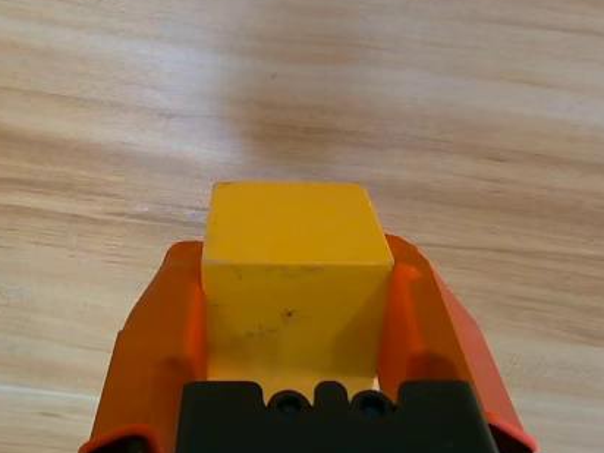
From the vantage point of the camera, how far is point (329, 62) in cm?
19.1

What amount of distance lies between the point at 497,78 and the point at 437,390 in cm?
14.2

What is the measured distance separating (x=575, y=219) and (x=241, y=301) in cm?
15.2

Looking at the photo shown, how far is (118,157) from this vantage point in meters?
0.204

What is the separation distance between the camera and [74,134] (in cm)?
19.9

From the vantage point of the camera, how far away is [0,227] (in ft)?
0.706

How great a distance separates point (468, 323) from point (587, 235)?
0.136 m

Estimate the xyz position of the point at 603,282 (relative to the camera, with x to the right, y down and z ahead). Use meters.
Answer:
(0.120, 0.022, 0.235)

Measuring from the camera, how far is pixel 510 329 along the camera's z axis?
245mm

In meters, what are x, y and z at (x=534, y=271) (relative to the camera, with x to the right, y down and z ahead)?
(0.091, 0.018, 0.232)

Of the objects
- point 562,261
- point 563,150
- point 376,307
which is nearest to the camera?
point 376,307

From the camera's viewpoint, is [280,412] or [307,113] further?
[307,113]

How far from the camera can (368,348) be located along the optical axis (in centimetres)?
13.5

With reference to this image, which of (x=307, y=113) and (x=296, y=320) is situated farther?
(x=307, y=113)

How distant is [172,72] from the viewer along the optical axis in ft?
0.625

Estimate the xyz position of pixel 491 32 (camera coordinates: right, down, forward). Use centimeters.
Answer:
(6.1, -6.2, 18.8)

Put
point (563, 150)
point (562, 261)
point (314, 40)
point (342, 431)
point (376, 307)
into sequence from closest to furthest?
point (342, 431) < point (376, 307) < point (314, 40) < point (563, 150) < point (562, 261)

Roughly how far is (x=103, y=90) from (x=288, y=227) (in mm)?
100

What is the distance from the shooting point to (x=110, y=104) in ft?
0.639

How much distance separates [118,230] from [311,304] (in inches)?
4.63

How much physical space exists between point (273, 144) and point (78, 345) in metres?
0.125

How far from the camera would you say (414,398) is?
0.081 meters
